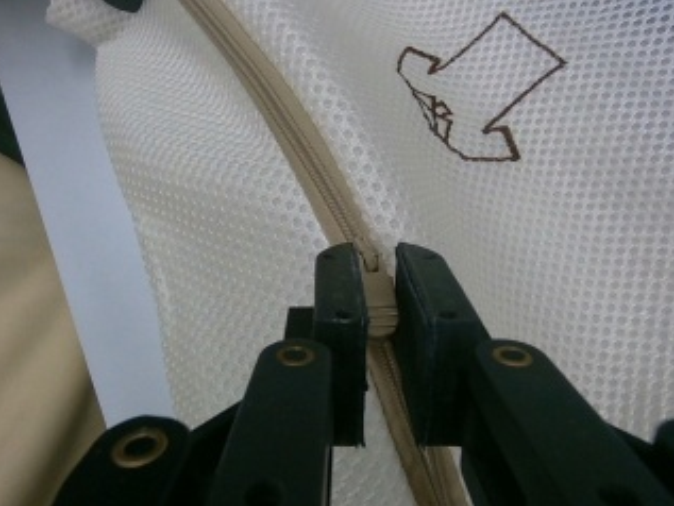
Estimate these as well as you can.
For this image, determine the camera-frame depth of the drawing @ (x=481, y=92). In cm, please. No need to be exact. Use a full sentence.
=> The distance between the lens and the drawing @ (x=481, y=92) is 18 centimetres.
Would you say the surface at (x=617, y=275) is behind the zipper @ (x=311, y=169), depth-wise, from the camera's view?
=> Yes
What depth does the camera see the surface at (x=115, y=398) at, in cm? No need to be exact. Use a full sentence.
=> Measured from the camera, the surface at (x=115, y=398) is 17 centimetres away.
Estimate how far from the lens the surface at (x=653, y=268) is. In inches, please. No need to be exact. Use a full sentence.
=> The camera sees the surface at (x=653, y=268) at a depth of 6 inches.
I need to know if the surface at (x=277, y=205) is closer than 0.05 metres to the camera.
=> No
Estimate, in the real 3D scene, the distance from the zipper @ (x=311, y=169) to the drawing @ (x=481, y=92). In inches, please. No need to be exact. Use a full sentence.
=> In the real scene, the zipper @ (x=311, y=169) and the drawing @ (x=481, y=92) are separated by 4 inches, point to point.
